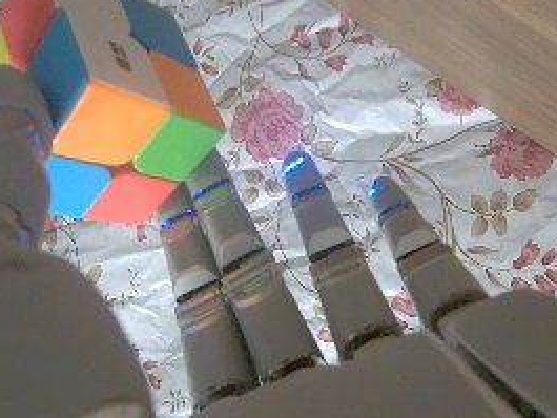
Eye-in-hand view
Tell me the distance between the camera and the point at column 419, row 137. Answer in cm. 51.6
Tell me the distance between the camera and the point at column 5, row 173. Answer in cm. 8.8
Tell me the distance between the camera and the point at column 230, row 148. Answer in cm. 56.5
